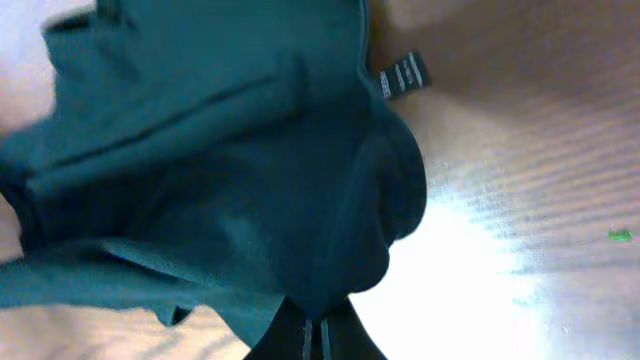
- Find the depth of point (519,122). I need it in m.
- 0.158 m
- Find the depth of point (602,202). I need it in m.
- 0.149 m
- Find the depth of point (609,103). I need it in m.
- 0.142 m
